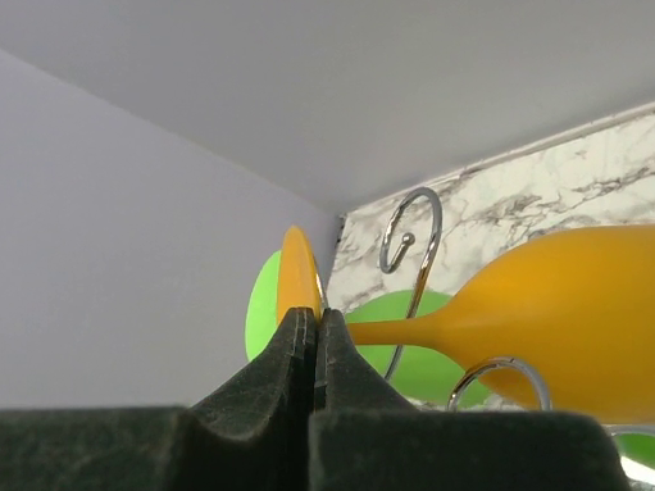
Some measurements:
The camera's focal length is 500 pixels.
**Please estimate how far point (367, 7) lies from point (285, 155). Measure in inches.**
14.7 in

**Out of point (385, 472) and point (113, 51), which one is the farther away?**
Point (113, 51)

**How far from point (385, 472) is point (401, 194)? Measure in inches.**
33.5 in

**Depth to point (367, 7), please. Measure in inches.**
20.4 in

